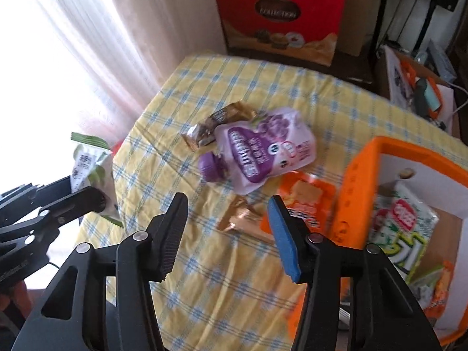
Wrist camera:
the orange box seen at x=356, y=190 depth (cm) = 13.6
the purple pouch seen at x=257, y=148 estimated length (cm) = 11.8
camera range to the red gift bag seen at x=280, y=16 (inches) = 16.7
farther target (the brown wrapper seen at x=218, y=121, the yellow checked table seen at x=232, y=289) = brown wrapper
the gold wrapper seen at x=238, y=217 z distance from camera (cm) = 18.4
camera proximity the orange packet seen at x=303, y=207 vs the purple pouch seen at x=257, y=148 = orange packet
